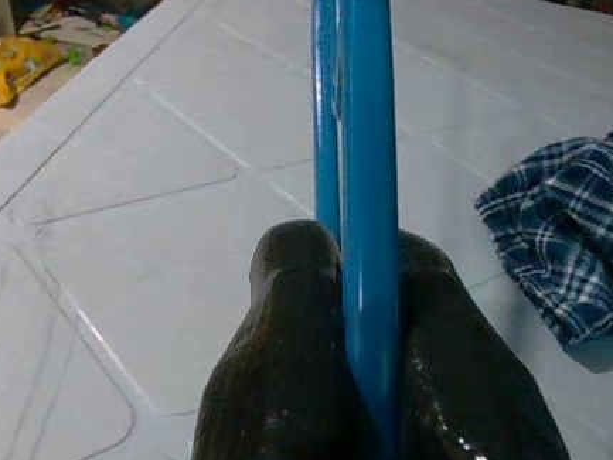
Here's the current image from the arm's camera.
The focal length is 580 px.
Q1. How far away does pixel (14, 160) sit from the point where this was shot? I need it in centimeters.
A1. 25.9

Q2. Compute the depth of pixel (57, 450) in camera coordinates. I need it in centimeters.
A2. 15.4

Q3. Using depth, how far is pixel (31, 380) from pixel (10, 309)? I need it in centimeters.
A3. 3.2

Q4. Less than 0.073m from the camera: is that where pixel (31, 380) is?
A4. no

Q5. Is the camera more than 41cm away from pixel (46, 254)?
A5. no

